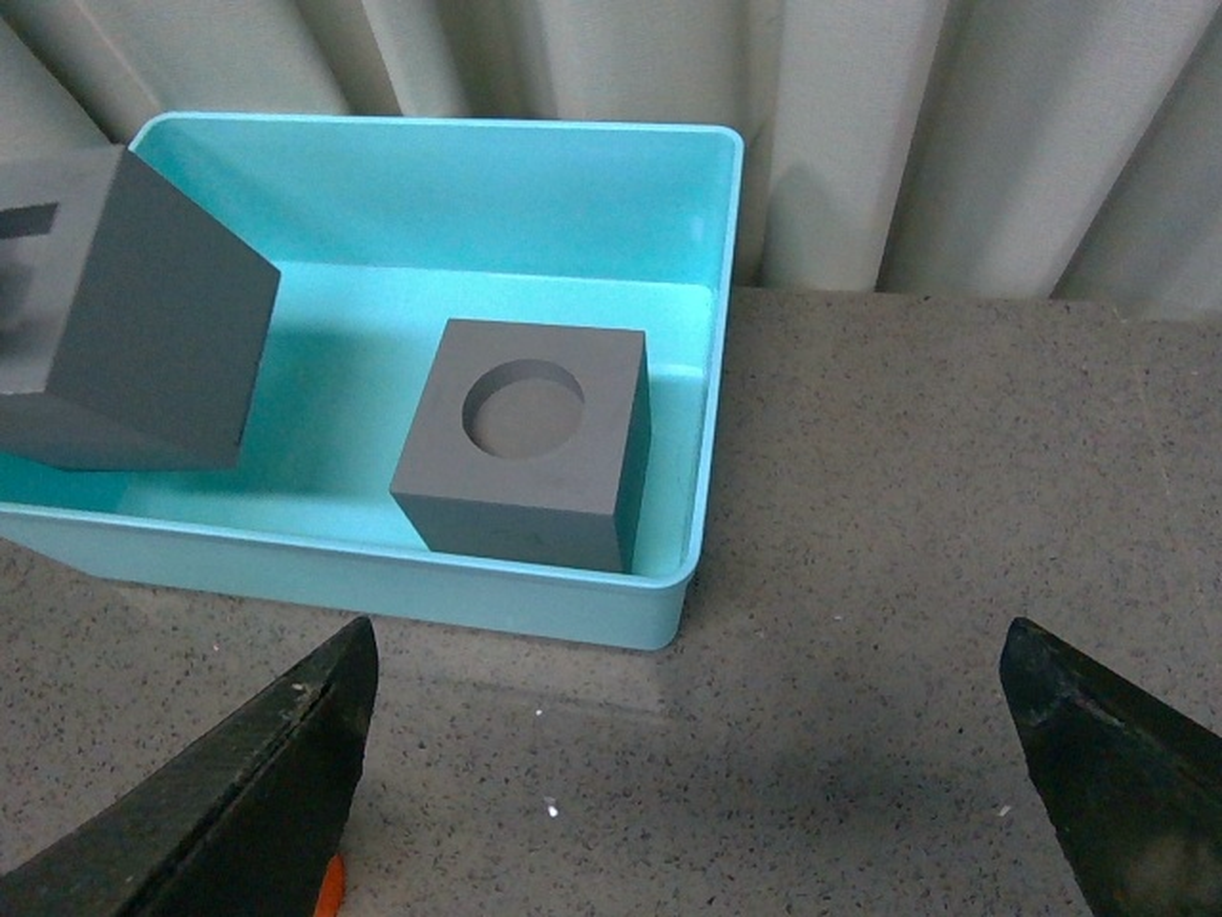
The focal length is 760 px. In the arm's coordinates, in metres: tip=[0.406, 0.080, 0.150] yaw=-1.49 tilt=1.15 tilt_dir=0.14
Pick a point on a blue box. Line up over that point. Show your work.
Blue box: at (396, 224)
Spot straight below the gripper: (695, 882)
Gap right in the picture ≈ -0.155 m
Gap up in the picture ≈ 0.330 m
Picture right, in the arm's axes = (cos(yaw), sin(yaw)) = (cos(-1.49), sin(-1.49)) = (0.081, -0.997)
Picture up, in the arm's axes = (-sin(yaw), cos(yaw)) = (0.997, 0.081)
Move = gap right × picture right + gap up × picture up = -0.155 × (0.081, -0.997) + 0.330 × (0.997, 0.081) = (0.316, 0.181) m
New position = tip + move = (0.406, 0.080) + (0.316, 0.181) = (0.722, 0.261) m
Distance to move = √(0.316² + 0.181²) = 0.364 m
Lined up already (within 0.02 m)? 0.364 ≥ 0.02, so no
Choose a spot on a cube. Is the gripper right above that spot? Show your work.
Cube: at (134, 300)
Spot straight below the gripper: (695, 882)
Gap right in the picture ≈ -0.204 m
Gap up in the picture ≈ 0.179 m
Picture right, in the arm's axes = (cos(yaw), sin(yaw)) = (cos(-1.49), sin(-1.49)) = (0.081, -0.997)
Picture up, in the arm's axes = (-sin(yaw), cos(yaw)) = (0.997, 0.081)
Move = gap right × picture right + gap up × picture up = -0.204 × (0.081, -0.997) + 0.179 × (0.997, 0.081) = (0.162, 0.218) m
New position = tip + move = (0.406, 0.080) + (0.162, 0.218) = (0.568, 0.298) m
Distance to move = √(0.162² + 0.218²) = 0.272 m
Lined up (within 0.02 m)? 0.272 ≥ 0.02, so no
